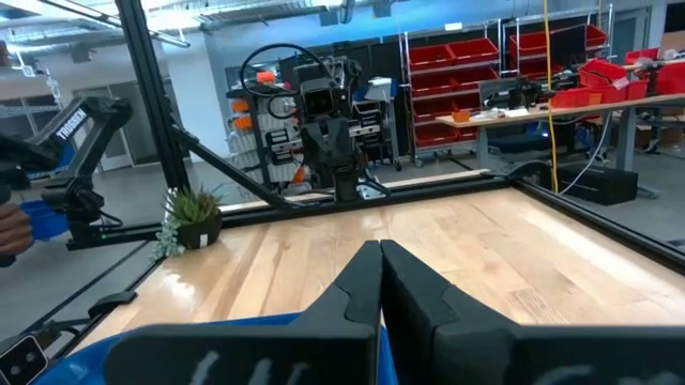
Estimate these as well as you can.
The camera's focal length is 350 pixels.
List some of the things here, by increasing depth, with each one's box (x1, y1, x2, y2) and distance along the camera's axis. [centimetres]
- wooden workbench: [77, 188, 685, 349]; 45.3 cm
- potted succulent plant: [166, 188, 222, 249]; 64.9 cm
- red plastic bin: [626, 80, 649, 101]; 243.0 cm
- red plastic bin: [590, 86, 627, 104]; 243.9 cm
- red plastic bin: [551, 88, 592, 108]; 249.8 cm
- red plastic bin: [579, 59, 628, 89]; 252.1 cm
- black box: [541, 164, 638, 205]; 267.1 cm
- red plastic bin: [625, 47, 659, 65]; 320.6 cm
- black computer monitor: [550, 25, 587, 68]; 357.5 cm
- red plastic bin: [508, 25, 608, 60]; 432.7 cm
- red plastic bin: [448, 37, 499, 65]; 438.6 cm
- red plastic bin: [519, 61, 562, 80]; 438.6 cm
- red plastic bin: [409, 45, 455, 71]; 441.4 cm
- red plastic bin: [454, 67, 499, 91]; 444.0 cm
- red plastic bin: [412, 74, 458, 97]; 447.0 cm
- red plastic bin: [413, 99, 456, 123]; 453.0 cm
- red plastic bin: [415, 123, 458, 148]; 467.3 cm

